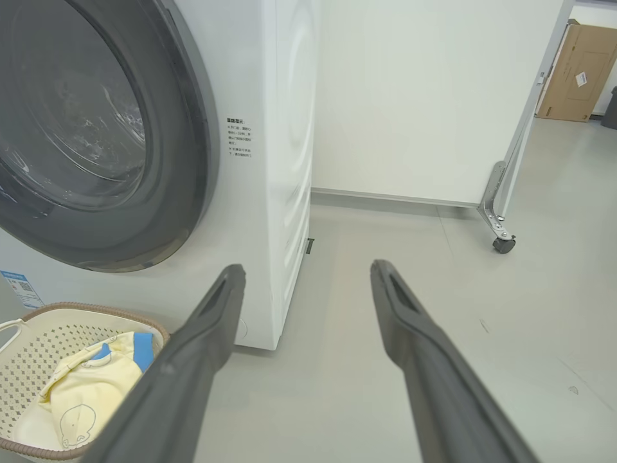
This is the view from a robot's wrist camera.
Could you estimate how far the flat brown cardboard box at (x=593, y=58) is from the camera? about 2.245 meters
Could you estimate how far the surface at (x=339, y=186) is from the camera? about 1.074 meters
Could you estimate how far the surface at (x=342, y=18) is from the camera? about 0.813 meters
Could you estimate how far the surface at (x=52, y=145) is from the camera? about 0.486 meters
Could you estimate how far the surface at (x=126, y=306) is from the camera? about 0.595 meters
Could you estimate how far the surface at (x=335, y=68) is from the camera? about 0.880 meters
